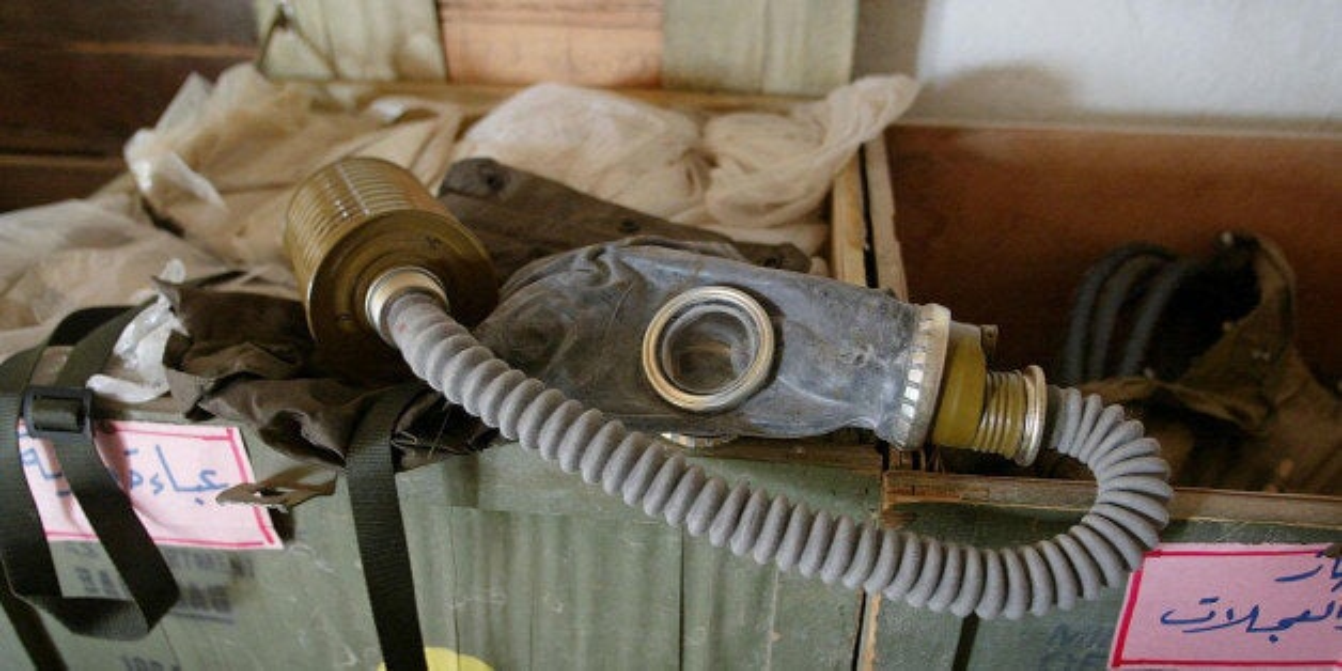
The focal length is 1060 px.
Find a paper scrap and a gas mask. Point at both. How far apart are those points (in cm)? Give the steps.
Paper scrap: at (157, 484), depth ≈ 69.3 cm
Gas mask: at (714, 383), depth ≈ 60.6 cm
Difference across the image ≈ 36.7 cm
Depth difference = 69.3 - 60.6 = 8.7 cm
Straight-line distance = √(difference across the image² + depth difference²) = √(36.7² + 8.7²) = 37.7 cm
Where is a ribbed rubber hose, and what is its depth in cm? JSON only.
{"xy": [800, 526], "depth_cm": 53.0}
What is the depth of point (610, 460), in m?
0.531
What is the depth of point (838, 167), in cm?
92.5
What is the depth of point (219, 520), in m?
0.705
